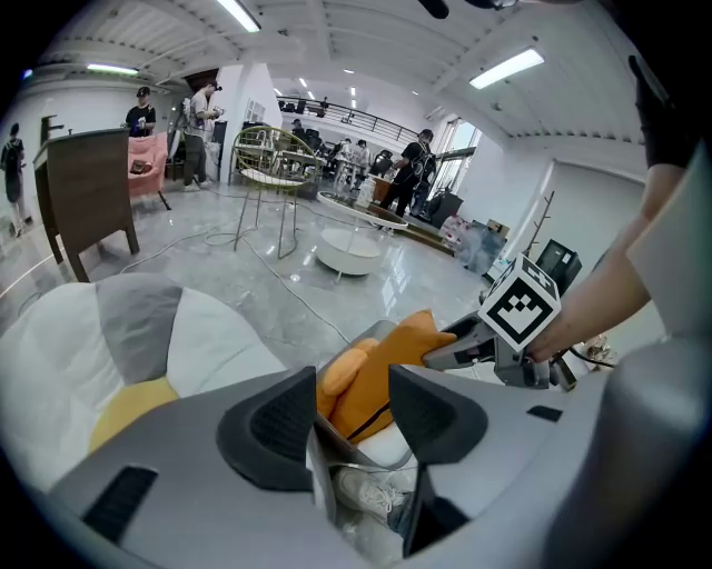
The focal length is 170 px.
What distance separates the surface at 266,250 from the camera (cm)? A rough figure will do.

108cm

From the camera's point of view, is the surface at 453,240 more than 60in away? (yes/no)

yes

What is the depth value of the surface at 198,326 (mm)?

309mm

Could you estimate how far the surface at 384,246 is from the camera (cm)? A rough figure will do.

195cm

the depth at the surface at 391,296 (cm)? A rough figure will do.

111cm

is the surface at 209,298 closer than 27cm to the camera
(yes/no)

no

